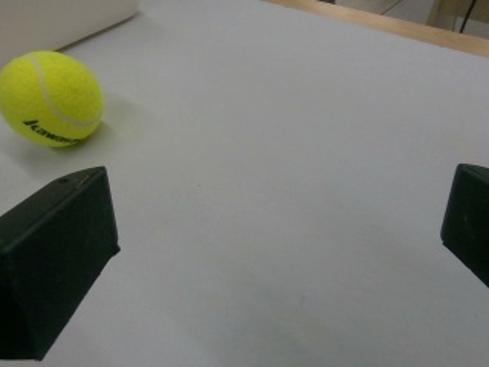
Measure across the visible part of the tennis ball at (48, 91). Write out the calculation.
Real span ≈ 6.4 cm
Opposite edges: (48, 51), (48, 146)
Apparent span = 146 - 51 = 95 px
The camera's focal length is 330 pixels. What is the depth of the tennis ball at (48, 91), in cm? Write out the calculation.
Distance from the camera = focal length · real span / apparent span = 330 · 6.4 / 95 = 22.2 cm
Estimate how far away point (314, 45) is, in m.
0.372
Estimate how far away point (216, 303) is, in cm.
17.1
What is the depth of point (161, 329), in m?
0.163
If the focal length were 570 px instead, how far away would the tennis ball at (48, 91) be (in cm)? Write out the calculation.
Distance from the camera = focal length · real span / apparent span = 570 · 6.4 / 95 = 38.4 cm
